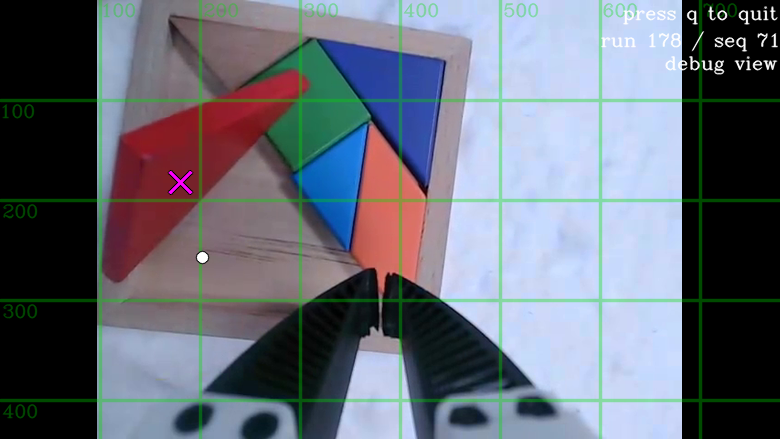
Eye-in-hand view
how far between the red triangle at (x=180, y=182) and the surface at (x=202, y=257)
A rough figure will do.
40 millimetres
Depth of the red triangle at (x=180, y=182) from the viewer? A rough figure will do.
It's roughly 120 millimetres from the lens.
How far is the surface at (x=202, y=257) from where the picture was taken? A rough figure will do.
About 149 millimetres.
